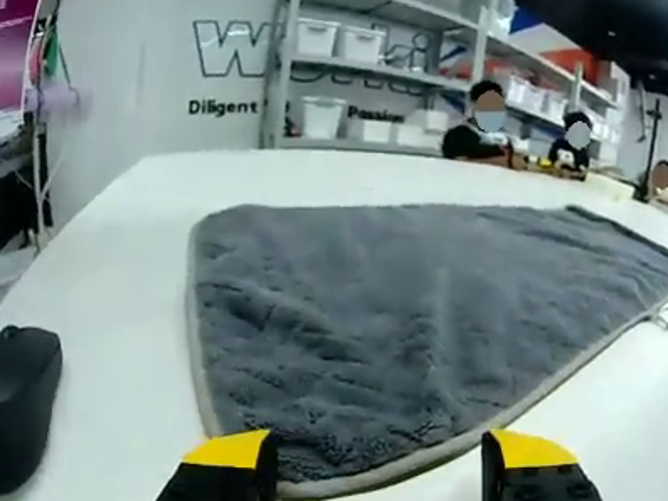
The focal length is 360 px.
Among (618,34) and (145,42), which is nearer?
(145,42)

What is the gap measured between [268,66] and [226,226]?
2.636 meters

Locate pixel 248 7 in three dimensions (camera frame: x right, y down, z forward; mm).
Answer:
(-722, -1894, 2258)

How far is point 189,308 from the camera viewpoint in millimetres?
192

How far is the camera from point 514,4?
2.349m

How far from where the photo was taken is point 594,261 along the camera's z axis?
0.347 m

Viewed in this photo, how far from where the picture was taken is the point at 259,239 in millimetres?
305

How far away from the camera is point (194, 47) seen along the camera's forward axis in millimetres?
2230

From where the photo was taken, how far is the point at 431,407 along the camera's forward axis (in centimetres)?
13.1

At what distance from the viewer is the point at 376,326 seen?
193 mm

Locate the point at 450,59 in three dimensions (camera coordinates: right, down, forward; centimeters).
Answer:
(106.9, -189.4, 300.1)

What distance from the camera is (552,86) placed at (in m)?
3.502

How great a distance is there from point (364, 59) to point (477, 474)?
2475mm

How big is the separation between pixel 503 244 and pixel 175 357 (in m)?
0.335

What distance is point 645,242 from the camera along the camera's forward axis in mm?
471

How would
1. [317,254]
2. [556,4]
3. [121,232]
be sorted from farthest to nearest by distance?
1. [556,4]
2. [121,232]
3. [317,254]

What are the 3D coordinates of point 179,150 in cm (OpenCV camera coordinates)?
(-119.4, -77.2, 248.0)

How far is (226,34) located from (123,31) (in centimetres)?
81.2

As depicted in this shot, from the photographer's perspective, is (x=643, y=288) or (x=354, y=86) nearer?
(x=643, y=288)

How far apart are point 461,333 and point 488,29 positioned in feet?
10.521

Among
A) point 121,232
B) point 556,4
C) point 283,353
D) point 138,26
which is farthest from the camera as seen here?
point 556,4

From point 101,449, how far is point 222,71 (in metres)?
2.818
